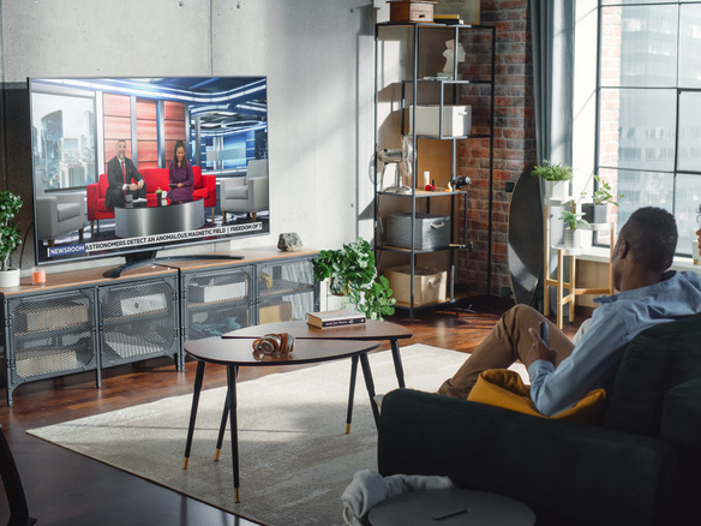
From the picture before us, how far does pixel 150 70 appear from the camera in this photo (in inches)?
235

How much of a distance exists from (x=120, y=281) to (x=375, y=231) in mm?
2373

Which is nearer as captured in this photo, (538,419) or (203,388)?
(538,419)

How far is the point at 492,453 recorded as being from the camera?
275 cm

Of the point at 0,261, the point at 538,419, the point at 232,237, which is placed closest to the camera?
the point at 538,419

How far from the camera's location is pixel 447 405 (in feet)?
9.40

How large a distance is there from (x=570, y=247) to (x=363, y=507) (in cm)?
459

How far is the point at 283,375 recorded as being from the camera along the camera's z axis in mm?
5656

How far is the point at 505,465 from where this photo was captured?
2721 millimetres

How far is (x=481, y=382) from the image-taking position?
2917mm

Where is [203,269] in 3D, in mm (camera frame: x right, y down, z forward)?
(-830, 37, 5879)

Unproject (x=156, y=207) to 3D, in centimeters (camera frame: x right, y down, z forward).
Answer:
(-110, -32, 589)

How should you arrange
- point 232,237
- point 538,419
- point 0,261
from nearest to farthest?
point 538,419 < point 0,261 < point 232,237

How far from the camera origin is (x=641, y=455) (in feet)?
8.11

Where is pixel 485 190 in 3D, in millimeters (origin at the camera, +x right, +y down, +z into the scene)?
(1012, -544, 7750)

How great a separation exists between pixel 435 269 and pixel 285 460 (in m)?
3.65

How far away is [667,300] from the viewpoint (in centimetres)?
291

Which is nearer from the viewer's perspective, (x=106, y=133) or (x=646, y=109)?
(x=106, y=133)

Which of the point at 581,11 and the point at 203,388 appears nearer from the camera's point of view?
the point at 203,388

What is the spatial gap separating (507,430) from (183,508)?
154 cm

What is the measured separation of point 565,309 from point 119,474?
405 cm

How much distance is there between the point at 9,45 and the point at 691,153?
4304 mm

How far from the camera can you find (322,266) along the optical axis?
620cm
